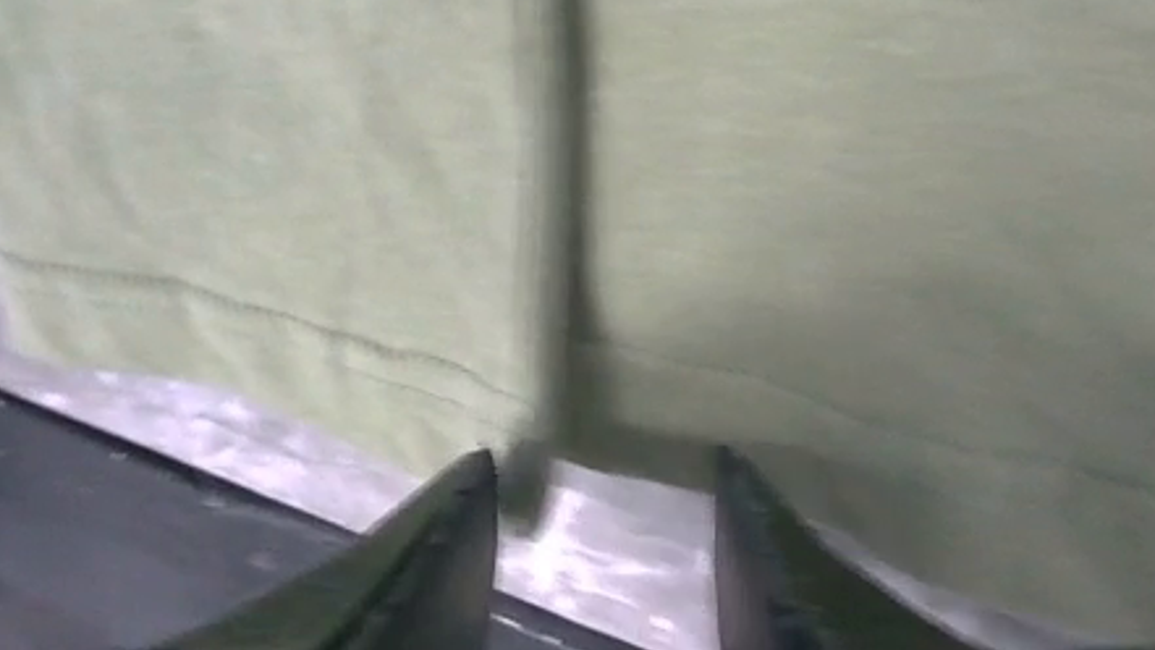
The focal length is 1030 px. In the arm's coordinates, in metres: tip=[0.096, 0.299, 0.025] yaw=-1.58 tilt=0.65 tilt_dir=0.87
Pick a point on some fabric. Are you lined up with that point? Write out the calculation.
Fabric: pixel (941, 124)
Where the gripper would land if lowered vertically: (651, 440)
Gap right in the image ≈ 0.039 m
Gap up in the image ≈ 0.054 m
Image right, in the arm's axes = (cos(yaw), sin(yaw)) = (cos(-1.58), sin(-1.58)) = (-0.009, -1.000)
Image up, in the arm's axes = (-sin(yaw), cos(yaw)) = (1.000, -0.009)
Move = gap right × image right + gap up × image up = 0.039 × (-0.009, -1.000) + 0.054 × (1.000, -0.009) = (0.054, -0.039) m
New position = tip + move = (0.096, 0.299) + (0.054, -0.039) = (0.150, 0.260) m
Length of the move = √(0.054² + (-0.039)²) = 0.067 m
Lined up (within 0.02 m)? 0.067 ≥ 0.02, so no
